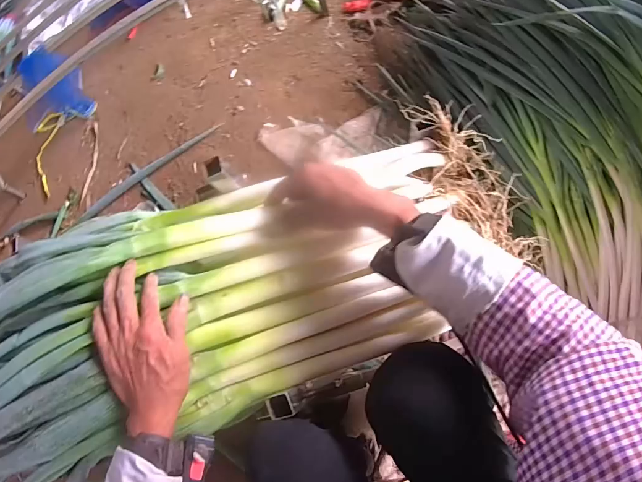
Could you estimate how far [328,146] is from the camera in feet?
2.903

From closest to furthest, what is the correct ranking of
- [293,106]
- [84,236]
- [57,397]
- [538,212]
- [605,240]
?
[57,397] < [84,236] < [605,240] < [538,212] < [293,106]

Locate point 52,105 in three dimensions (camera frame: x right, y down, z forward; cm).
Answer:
(-104.4, -54.3, 113.6)

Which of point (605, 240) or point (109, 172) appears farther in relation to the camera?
point (109, 172)

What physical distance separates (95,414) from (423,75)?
3.140ft

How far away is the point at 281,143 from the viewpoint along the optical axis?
921mm

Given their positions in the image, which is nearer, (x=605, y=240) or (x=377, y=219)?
(x=377, y=219)

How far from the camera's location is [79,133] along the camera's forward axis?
3.563 feet

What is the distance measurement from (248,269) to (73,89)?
127.0cm

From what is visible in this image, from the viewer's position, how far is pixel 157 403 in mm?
329

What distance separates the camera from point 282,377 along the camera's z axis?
0.398m

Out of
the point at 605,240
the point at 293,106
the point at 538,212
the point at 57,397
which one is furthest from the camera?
the point at 293,106

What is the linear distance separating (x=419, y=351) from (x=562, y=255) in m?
0.498

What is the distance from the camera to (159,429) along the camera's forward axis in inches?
12.53

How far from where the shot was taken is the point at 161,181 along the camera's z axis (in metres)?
0.973

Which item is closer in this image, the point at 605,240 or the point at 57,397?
the point at 57,397

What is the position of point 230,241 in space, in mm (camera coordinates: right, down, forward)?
(-105, 0, 431)

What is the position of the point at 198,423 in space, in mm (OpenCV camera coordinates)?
(-139, 198, 371)

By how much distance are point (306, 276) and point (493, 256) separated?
0.207 meters

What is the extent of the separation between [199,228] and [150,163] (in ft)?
2.237

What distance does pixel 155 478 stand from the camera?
0.876 ft

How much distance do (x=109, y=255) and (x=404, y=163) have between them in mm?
391

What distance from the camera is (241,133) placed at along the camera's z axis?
0.964 m
